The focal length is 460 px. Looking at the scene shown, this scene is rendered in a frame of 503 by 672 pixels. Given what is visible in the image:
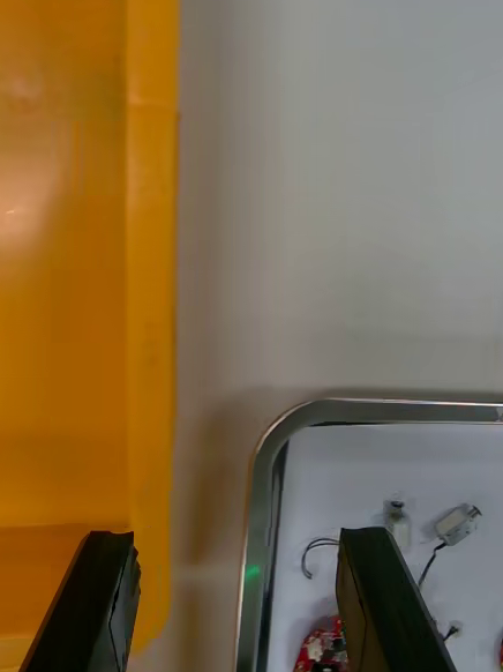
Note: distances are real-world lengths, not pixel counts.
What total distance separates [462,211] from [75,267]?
197 millimetres

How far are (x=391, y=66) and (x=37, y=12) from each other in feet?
0.530

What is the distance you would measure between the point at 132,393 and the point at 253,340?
0.086 metres

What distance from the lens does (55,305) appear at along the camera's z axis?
8.45 inches

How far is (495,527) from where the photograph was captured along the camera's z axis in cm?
28.1

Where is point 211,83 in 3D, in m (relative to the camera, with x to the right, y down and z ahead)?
(-0.018, -0.116, 0.207)

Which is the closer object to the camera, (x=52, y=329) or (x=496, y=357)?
(x=52, y=329)

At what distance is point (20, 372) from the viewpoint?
21.9 cm

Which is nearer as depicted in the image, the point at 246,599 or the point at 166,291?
the point at 166,291

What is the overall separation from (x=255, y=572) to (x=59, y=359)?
0.145 m

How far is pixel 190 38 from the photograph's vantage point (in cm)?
20.1

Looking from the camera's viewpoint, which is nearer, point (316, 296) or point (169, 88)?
point (169, 88)

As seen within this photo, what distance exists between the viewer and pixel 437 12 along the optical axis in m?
0.214

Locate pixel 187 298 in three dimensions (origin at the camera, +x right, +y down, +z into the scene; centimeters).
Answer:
(-3.2, -1.9, 22.6)

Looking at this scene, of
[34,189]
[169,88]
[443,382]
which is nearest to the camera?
[169,88]

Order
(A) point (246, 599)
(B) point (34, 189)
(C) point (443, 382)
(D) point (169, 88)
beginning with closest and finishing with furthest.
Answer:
(D) point (169, 88), (B) point (34, 189), (A) point (246, 599), (C) point (443, 382)

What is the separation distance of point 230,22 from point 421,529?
29.0 centimetres

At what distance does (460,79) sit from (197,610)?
0.320 meters

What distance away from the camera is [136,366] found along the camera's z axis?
0.161 m

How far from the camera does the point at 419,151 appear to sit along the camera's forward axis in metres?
0.227

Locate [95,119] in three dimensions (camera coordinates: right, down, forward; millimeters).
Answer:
(-70, -97, 200)

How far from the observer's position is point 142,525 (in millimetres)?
175

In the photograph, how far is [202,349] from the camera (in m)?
0.232
